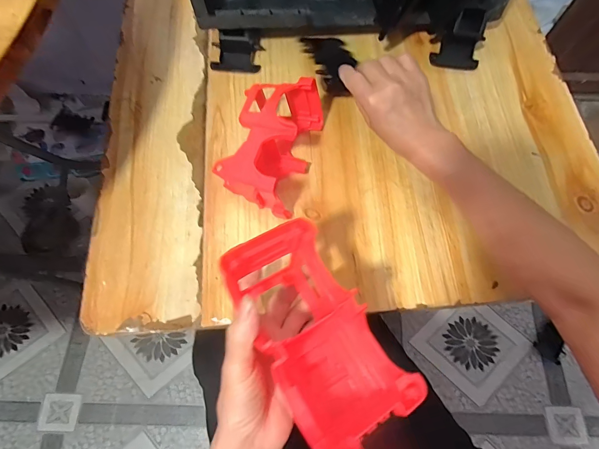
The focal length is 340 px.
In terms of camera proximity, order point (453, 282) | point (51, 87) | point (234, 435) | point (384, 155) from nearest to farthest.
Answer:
point (234, 435) → point (453, 282) → point (384, 155) → point (51, 87)

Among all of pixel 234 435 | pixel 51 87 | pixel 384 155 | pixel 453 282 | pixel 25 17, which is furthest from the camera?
pixel 51 87

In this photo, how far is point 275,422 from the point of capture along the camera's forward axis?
10.25 inches

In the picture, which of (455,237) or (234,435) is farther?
(455,237)

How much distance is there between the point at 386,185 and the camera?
432mm

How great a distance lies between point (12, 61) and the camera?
284mm

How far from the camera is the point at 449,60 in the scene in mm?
483

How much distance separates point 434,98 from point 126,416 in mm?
934

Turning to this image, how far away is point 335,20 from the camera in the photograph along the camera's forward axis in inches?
18.18

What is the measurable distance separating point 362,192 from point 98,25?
44.15 inches

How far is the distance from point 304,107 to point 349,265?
0.211m

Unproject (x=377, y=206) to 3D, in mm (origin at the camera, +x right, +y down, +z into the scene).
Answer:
(97, -22, 420)

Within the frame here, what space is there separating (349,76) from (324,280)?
24.1 centimetres

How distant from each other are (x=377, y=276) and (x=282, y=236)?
0.543ft

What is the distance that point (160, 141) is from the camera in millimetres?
454

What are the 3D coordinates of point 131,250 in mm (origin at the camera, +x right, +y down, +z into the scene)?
(-198, 31, 398)

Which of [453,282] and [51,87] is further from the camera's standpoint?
[51,87]

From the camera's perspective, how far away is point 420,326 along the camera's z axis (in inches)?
34.65

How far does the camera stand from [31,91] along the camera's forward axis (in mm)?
1084

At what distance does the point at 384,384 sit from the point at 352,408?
30 millimetres

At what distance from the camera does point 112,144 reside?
0.451m

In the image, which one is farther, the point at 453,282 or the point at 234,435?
the point at 453,282

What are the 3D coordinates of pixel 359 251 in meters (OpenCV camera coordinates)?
(0.070, 0.033, 0.400)
